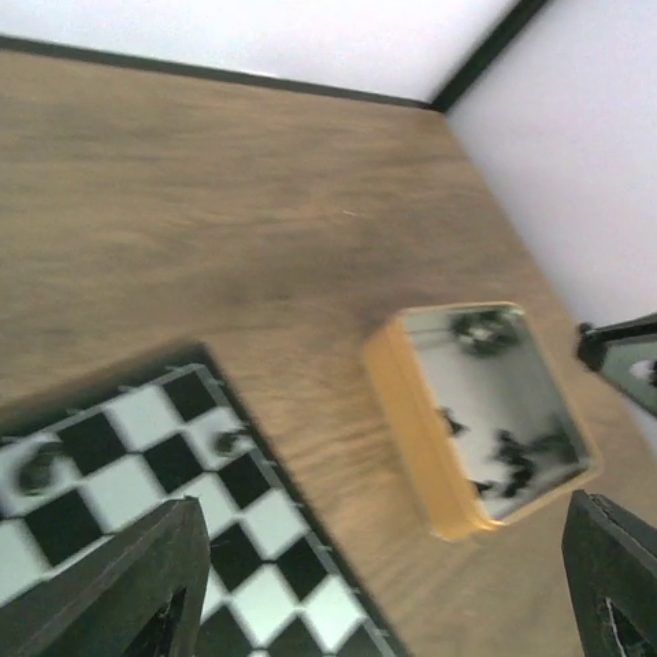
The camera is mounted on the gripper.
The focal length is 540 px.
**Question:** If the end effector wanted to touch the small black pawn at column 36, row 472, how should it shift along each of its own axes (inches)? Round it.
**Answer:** 7 inches left; 4 inches down; 5 inches forward

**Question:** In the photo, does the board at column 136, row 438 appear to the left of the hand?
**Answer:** Yes

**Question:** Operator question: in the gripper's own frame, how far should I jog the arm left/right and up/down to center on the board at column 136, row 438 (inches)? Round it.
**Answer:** 6 inches left; 4 inches down

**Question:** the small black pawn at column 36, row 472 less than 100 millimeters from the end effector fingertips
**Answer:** No

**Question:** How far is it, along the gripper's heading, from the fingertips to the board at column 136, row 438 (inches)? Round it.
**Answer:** 7 inches

